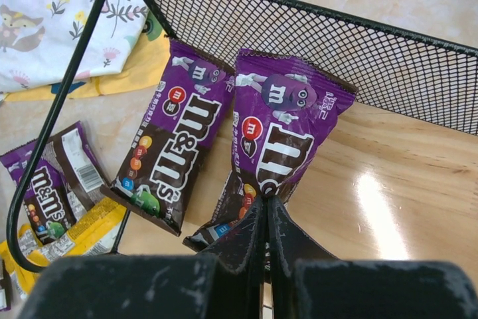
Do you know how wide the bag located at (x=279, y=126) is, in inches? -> 1.9 in.
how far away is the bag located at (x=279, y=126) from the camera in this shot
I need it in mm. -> 135 mm.
